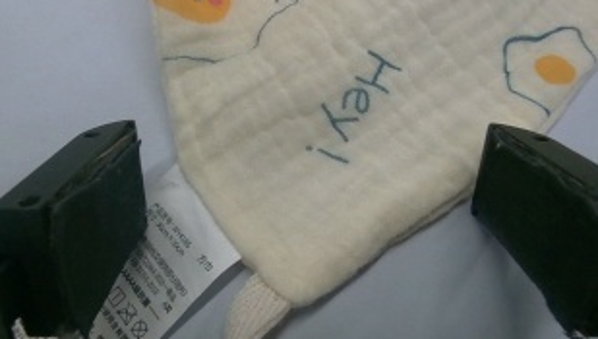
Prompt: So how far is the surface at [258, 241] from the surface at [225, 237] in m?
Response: 0.008

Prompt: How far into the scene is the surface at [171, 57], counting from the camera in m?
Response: 0.117

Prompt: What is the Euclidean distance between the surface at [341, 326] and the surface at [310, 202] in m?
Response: 0.029

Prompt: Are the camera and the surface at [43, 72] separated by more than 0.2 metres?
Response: No.

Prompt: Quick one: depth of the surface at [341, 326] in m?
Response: 0.093

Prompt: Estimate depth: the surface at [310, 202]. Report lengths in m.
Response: 0.105

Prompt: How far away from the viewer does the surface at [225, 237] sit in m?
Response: 0.100

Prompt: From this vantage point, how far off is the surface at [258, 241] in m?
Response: 0.099

